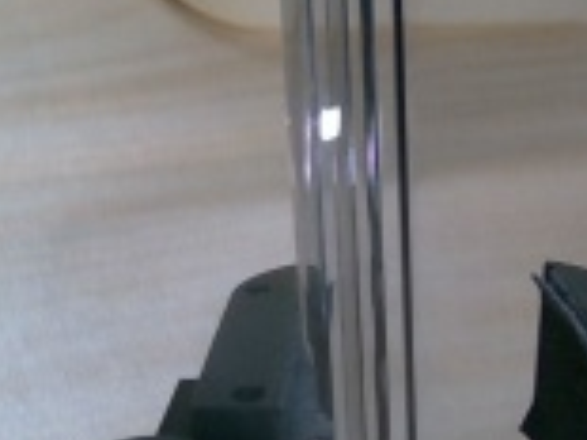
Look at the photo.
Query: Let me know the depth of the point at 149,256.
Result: Approximately 6.1 inches.
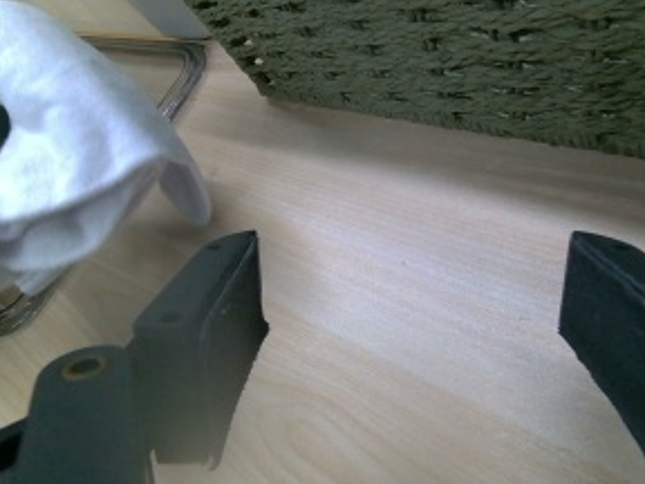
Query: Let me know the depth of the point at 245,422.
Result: Approximately 6.9 inches.
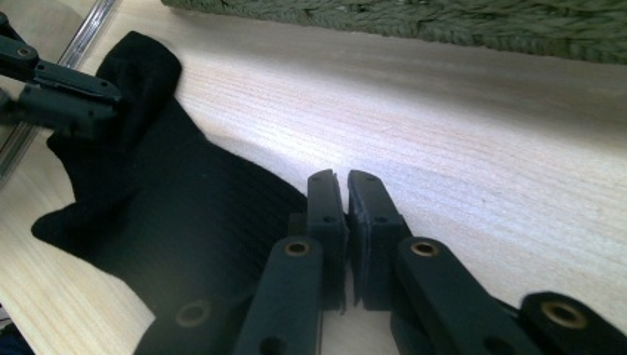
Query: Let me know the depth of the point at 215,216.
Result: Approximately 4.5 inches.
